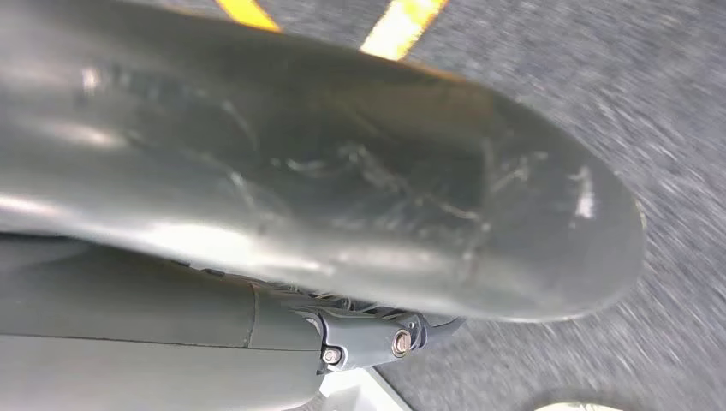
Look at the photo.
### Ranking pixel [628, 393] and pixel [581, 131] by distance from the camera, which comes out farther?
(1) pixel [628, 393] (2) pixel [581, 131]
1

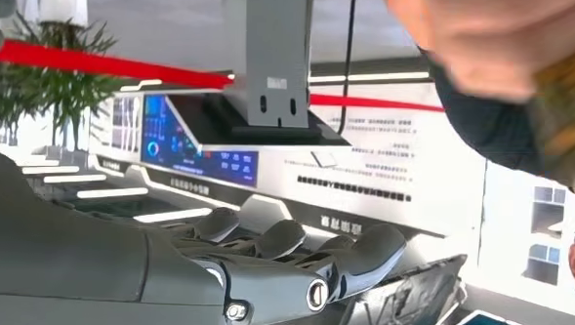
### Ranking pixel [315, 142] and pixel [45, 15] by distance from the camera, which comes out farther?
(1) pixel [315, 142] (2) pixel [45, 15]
2

